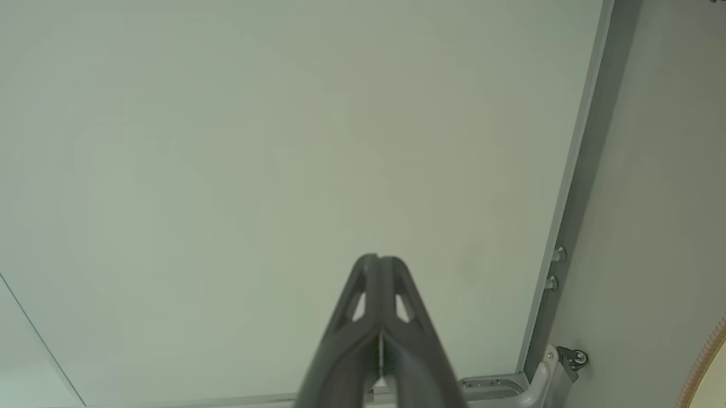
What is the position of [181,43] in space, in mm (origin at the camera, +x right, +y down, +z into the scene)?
(-288, -253, 676)

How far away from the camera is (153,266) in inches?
34.03

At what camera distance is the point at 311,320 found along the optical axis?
961 mm

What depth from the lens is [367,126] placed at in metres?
0.76

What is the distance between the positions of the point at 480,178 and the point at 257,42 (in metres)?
0.47

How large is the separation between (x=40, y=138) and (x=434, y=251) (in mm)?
767

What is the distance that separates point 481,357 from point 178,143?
0.87m

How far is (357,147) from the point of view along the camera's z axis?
0.77 m

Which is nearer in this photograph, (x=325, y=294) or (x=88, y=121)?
(x=88, y=121)

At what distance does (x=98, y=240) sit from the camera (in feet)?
2.71

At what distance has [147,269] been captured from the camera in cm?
86.5

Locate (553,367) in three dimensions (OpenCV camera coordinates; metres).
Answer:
(0.420, 0.362, 0.889)

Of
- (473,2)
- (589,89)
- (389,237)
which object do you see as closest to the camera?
(473,2)

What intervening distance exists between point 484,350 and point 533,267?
10.66 inches

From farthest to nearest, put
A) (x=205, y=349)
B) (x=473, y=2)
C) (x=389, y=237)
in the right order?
(x=205, y=349) > (x=389, y=237) > (x=473, y=2)

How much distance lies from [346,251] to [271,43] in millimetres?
418

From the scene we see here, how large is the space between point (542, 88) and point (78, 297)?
1.03 metres

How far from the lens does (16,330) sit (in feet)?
3.03

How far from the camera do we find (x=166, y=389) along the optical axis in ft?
3.42

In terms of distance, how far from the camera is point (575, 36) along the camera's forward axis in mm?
702

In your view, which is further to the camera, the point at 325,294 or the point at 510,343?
the point at 510,343

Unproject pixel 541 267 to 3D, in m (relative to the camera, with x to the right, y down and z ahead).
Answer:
(0.402, 0.144, 0.925)

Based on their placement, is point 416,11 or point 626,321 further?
point 626,321
